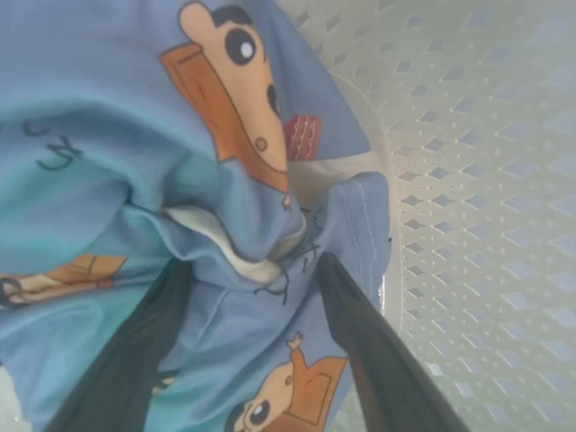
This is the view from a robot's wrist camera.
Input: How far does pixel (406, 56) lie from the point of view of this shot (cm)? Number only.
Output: 10.4
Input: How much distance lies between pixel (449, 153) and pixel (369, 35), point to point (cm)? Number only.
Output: 5.1
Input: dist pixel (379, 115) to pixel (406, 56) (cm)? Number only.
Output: 2.6
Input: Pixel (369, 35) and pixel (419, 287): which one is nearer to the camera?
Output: pixel (369, 35)
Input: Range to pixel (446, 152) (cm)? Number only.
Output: 11.5
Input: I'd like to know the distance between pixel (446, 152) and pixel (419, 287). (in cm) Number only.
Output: 6.2
